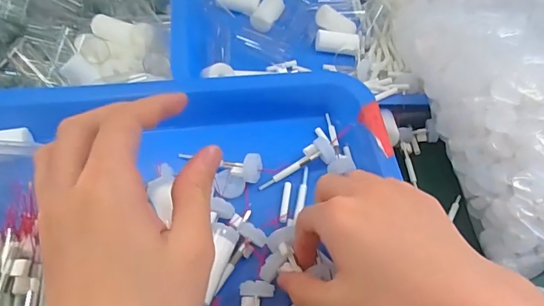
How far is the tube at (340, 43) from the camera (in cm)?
40.9
